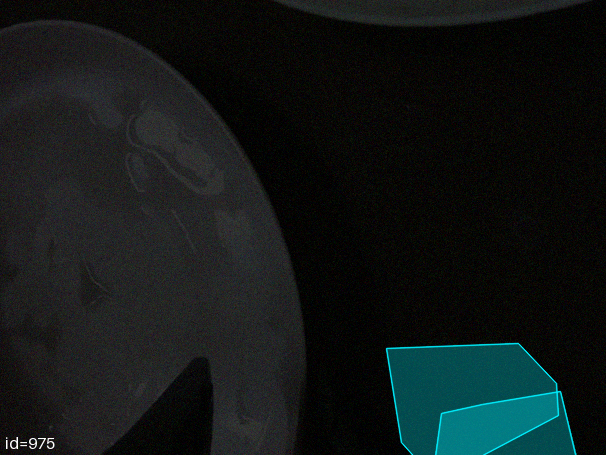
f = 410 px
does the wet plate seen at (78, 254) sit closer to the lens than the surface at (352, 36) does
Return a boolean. False
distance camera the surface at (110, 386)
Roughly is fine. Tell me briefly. I'd estimate 13 centimetres.
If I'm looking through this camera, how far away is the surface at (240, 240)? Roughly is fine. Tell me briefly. Roughly 11 centimetres from the viewpoint.
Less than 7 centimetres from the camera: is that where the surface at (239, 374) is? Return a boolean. False
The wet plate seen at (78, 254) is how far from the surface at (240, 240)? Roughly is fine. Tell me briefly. approx 6 centimetres
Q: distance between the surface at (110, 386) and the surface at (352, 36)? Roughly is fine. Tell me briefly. About 13 centimetres, straight-line.
